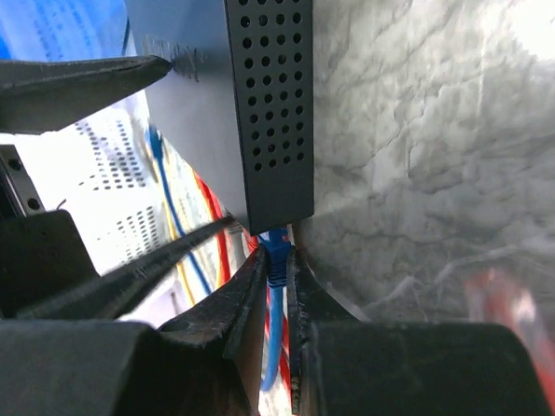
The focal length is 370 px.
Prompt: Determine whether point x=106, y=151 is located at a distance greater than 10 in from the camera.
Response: yes

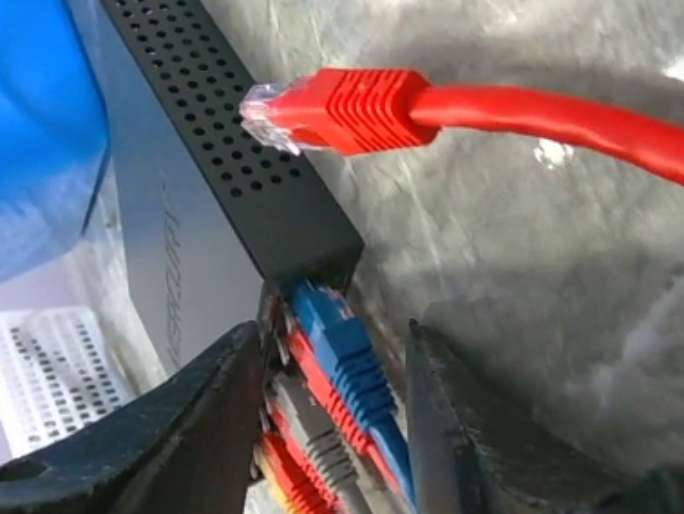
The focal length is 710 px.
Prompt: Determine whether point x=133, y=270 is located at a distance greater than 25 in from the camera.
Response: no

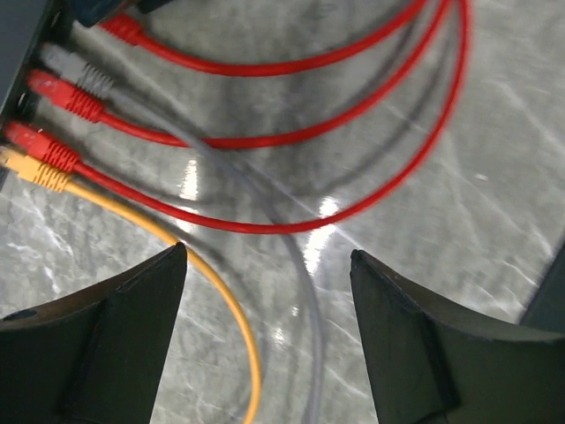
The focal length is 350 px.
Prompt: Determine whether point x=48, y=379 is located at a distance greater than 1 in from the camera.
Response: yes

